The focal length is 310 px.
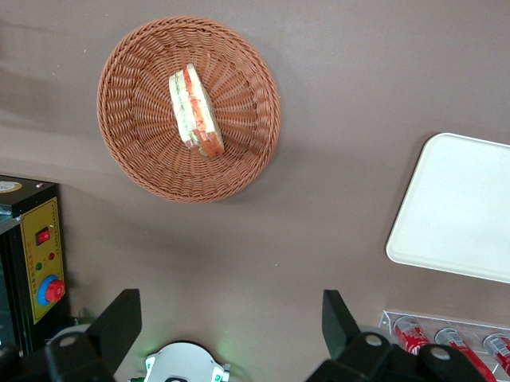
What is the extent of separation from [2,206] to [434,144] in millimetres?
723

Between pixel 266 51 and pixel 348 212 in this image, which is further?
pixel 348 212

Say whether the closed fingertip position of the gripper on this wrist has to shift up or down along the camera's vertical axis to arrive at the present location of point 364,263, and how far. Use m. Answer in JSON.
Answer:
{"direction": "down", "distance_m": 0.089}

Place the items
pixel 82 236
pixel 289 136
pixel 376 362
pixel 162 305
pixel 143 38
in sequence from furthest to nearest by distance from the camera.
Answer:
pixel 162 305
pixel 82 236
pixel 289 136
pixel 143 38
pixel 376 362

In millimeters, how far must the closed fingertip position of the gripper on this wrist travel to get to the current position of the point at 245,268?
499

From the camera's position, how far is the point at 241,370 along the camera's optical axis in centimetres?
75.1

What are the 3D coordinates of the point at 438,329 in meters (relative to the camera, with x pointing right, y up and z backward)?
(0.405, -0.299, -0.685)

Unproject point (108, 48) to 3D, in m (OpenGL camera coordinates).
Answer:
(-0.250, 0.246, -0.515)

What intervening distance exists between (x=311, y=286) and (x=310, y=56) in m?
0.452

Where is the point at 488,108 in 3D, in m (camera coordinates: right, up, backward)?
(0.394, 0.149, -0.523)

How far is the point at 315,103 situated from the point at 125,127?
0.330m

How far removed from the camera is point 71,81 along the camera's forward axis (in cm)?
53.5

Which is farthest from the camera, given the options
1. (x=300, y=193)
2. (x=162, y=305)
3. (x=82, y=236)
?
(x=162, y=305)

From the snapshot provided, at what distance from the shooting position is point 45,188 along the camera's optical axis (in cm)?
56.4

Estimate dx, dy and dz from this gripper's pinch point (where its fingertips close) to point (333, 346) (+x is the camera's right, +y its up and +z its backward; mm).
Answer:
(43, -8, 40)

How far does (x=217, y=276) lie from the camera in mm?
661

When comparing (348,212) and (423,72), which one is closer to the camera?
(423,72)

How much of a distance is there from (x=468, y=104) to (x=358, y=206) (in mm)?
249

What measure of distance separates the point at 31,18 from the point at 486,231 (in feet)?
2.936

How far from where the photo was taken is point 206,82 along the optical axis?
51.3 cm

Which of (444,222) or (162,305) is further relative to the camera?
(162,305)

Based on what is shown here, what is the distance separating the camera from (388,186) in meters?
0.577

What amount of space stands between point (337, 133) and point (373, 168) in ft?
0.316

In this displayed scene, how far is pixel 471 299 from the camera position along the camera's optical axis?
657 mm

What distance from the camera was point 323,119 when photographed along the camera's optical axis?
54.1 centimetres

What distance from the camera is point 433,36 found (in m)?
0.490

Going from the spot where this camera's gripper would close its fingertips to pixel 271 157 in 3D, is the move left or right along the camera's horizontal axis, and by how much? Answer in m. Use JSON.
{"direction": "right", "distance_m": 0.038}
